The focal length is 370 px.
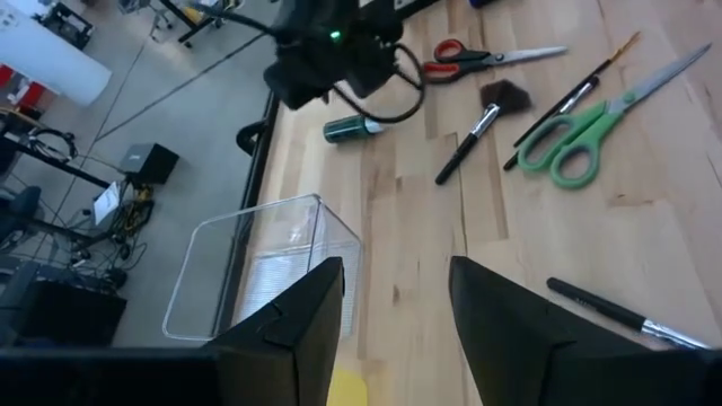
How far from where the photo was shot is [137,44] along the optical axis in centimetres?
509.9

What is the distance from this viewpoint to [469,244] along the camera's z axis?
382mm

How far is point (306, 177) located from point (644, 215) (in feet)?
1.433

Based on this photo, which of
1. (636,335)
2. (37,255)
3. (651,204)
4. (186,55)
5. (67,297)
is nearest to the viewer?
(636,335)

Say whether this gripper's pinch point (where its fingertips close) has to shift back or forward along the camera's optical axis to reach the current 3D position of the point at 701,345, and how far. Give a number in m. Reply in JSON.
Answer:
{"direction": "forward", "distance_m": 0.139}

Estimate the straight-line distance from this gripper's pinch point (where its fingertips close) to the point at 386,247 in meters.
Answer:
0.332

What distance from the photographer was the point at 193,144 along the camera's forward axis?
3.009 m

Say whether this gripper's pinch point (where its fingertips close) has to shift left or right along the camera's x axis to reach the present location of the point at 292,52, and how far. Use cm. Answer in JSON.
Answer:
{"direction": "left", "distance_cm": 7.5}

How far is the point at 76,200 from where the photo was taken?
3624 millimetres

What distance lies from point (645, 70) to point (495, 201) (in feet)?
0.631

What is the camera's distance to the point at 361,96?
43.4 centimetres

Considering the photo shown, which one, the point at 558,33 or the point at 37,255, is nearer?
the point at 558,33

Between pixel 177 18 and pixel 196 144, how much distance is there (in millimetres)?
2657

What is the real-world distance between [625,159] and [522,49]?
0.201 m

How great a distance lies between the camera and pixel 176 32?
477.1 cm

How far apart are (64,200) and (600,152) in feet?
15.856

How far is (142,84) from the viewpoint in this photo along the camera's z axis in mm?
4520

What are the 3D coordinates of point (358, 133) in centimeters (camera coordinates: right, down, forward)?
(-0.9, -10.6, 53.2)

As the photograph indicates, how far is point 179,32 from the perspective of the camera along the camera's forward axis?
463.0 centimetres

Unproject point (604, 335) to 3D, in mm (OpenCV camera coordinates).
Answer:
(41, 22, 62)

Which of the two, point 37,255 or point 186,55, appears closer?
point 37,255

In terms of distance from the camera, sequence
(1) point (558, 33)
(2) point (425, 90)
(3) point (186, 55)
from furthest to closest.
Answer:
(3) point (186, 55)
(2) point (425, 90)
(1) point (558, 33)

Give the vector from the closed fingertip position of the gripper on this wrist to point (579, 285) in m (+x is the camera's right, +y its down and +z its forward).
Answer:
(0.174, 0.049, 0.200)

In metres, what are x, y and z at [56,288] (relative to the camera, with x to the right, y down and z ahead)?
(-1.813, 0.483, 2.130)

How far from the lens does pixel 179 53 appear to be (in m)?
4.284

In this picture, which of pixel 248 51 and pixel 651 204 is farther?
pixel 248 51

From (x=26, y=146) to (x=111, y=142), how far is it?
1.545 meters
